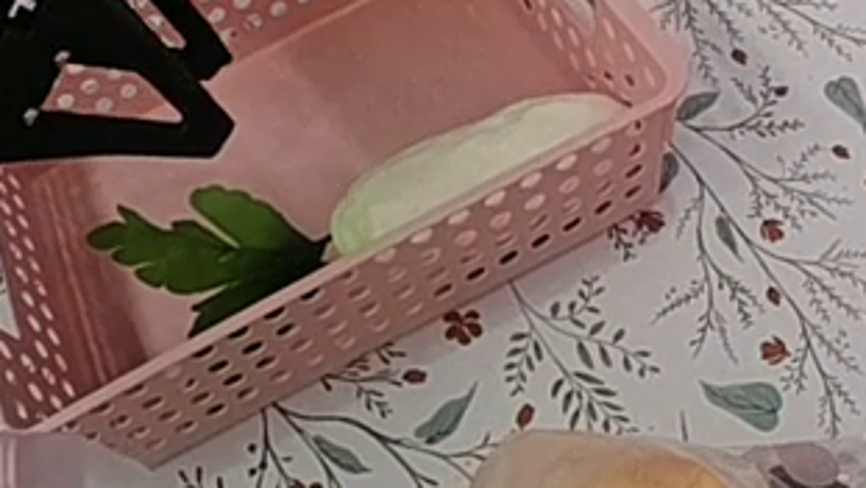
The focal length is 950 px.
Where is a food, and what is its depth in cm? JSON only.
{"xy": [416, 185], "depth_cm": 35.7}
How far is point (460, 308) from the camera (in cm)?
39.6
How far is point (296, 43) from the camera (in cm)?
47.7
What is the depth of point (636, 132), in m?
0.330
